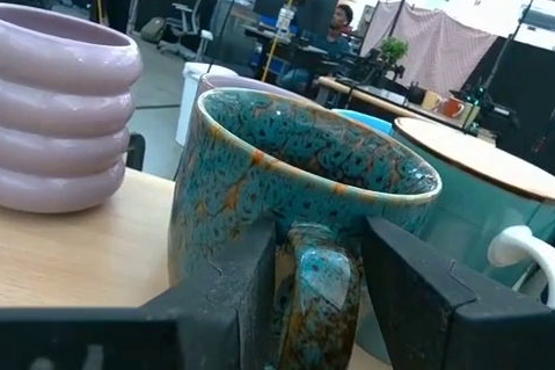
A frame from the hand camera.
Tap the white handle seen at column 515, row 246 on its left side, camera view. Does the white handle end up closer or farther, relative to the dark teal-glazed mug seen at column 249, row 128?
A: farther
B: closer
A: farther
Sliding the white handle straight sideways in the image until it meets the dark teal-glazed mug seen at column 249, row 128, which direction would it travel: right or left?
A: left
B: right
A: left
